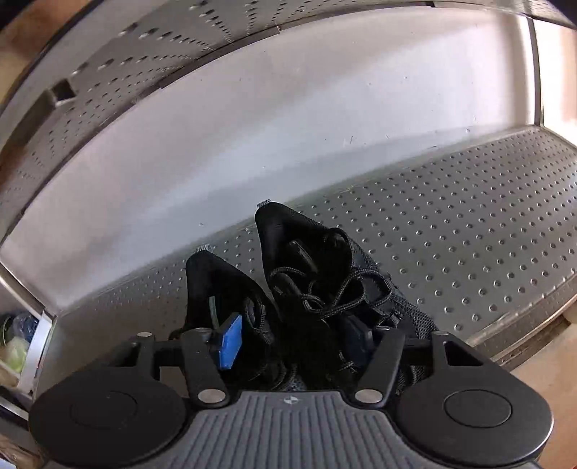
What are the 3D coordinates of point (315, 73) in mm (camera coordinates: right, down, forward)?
(26, -214, 273)

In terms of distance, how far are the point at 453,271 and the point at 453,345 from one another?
0.587 feet

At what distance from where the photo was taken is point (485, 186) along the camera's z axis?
10.73 inches

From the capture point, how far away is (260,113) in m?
0.295

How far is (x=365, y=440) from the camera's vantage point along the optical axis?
0.041 m

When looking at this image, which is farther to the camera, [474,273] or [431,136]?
[431,136]

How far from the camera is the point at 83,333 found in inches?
14.26

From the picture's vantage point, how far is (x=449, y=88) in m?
0.297

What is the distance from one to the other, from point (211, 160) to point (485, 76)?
1.495 ft

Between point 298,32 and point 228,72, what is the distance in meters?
0.096

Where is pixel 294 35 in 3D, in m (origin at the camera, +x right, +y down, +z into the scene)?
(0.001, -0.249, 0.237)

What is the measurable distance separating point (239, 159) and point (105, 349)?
1.133 feet

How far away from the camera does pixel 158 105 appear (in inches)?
10.14

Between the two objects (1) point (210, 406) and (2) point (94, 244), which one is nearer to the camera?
(1) point (210, 406)

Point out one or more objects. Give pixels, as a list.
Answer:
- black sneakers (317, 299)

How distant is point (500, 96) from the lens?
304mm

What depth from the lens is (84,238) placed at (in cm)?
33.2

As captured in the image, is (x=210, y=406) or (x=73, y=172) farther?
(x=73, y=172)
